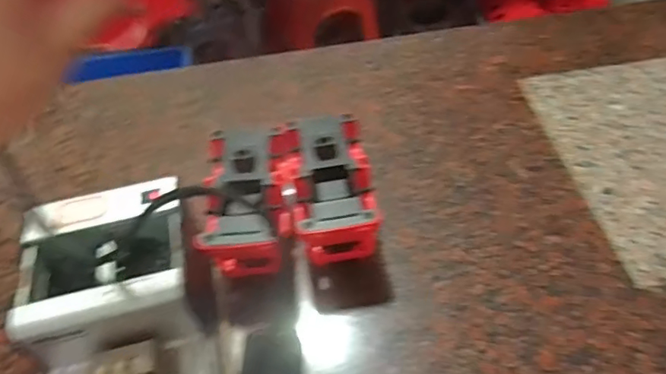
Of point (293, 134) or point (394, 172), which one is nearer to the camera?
point (293, 134)

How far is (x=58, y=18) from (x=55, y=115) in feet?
2.085

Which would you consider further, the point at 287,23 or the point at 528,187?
the point at 287,23

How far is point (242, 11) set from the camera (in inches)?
77.48

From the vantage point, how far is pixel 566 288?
52.9cm

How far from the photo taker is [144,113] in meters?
0.747

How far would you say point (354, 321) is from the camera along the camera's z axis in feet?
1.723

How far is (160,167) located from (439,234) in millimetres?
362

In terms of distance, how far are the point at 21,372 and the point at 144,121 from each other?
354 mm

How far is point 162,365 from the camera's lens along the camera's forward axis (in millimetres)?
418

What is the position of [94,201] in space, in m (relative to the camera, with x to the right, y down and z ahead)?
(-0.204, 0.013, 0.454)

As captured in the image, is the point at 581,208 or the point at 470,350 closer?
the point at 470,350

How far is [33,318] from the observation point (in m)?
0.379

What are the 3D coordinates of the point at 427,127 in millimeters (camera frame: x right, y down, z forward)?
(123, -77, 687)

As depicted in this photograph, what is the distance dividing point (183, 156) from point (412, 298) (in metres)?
0.349

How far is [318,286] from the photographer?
1.813 feet

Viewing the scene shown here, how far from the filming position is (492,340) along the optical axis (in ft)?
1.632

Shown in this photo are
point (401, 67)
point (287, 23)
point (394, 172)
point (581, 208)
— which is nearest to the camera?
point (581, 208)

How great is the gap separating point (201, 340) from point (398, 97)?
43.4 cm

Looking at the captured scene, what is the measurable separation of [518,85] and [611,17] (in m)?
0.202

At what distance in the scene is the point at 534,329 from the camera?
1.646ft

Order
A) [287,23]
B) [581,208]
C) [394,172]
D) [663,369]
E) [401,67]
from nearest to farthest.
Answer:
[663,369] < [581,208] < [394,172] < [401,67] < [287,23]

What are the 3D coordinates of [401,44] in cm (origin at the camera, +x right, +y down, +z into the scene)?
(10.2, -21.4, 79.6)
